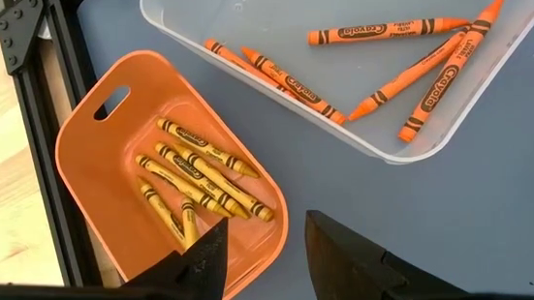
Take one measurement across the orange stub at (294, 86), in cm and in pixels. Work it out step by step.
Real size ≈ 9.1 cm
Edge pixels: (241, 48), (342, 122)
Size in pixels = √((342 - 241)² + (122 - 48)²) = 125 px
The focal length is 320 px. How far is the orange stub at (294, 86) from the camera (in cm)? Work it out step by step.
Distance = focal length · real size / size in pixels = 320 · 9.1 / 125 = 23.3 cm
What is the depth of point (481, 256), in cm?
17.7
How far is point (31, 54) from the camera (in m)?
0.292
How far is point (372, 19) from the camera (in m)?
0.205
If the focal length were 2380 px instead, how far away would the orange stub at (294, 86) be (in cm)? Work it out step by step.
Distance = focal length · real size / size in pixels = 2380 · 9.1 / 125 = 173.3 cm
